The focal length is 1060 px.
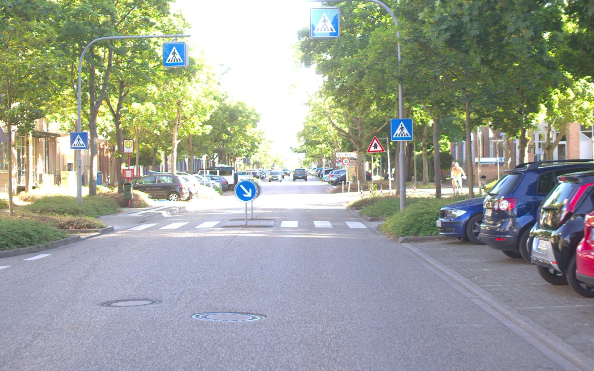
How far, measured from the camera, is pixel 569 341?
953cm

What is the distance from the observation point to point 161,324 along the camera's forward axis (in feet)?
34.3

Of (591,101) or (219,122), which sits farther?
(219,122)

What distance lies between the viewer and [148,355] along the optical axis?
879cm

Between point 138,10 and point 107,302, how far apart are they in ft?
101

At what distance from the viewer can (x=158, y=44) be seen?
132 ft

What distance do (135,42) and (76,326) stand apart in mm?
29234

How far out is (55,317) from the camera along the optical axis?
1131cm

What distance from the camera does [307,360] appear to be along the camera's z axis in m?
8.49

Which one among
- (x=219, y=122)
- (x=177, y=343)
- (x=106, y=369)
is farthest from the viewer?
(x=219, y=122)

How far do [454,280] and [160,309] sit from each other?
16.8 feet

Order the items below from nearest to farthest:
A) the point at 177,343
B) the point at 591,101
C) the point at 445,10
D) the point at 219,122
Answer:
the point at 177,343 < the point at 445,10 < the point at 591,101 < the point at 219,122

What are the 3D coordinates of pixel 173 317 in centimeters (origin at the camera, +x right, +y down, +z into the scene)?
(-126, 139, 1096)

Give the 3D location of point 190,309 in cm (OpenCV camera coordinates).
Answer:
(-115, 140, 1168)

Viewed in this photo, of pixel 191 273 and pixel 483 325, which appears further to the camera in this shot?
pixel 191 273

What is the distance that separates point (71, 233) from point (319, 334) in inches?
630

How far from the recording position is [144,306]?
12.1 meters

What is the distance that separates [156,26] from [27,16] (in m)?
17.7

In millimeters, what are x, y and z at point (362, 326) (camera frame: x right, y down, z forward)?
(663, 1419, 10432)

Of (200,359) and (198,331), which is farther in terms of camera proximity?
(198,331)

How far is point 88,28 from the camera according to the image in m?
37.2

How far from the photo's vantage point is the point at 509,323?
10874mm

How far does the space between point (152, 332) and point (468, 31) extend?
1027 cm
